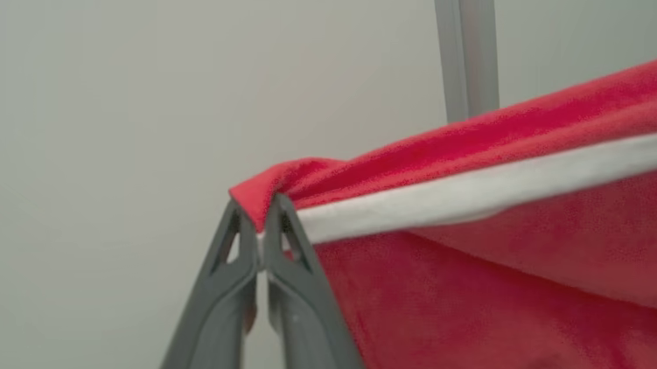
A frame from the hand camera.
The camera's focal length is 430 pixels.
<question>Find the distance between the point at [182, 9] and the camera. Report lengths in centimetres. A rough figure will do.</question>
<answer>Maybe 28 centimetres.</answer>
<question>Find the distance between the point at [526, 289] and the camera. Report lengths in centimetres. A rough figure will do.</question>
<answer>Maybe 18 centimetres.</answer>
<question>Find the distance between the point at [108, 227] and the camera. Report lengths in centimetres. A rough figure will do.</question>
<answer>Maybe 31 centimetres.</answer>
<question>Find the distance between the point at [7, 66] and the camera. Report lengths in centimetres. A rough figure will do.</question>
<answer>Maybe 25 centimetres.</answer>
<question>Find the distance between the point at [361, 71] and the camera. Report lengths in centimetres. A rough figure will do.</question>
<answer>Maybe 36 centimetres.</answer>
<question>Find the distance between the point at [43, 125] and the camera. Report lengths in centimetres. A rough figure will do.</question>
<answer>Maybe 27 centimetres.</answer>
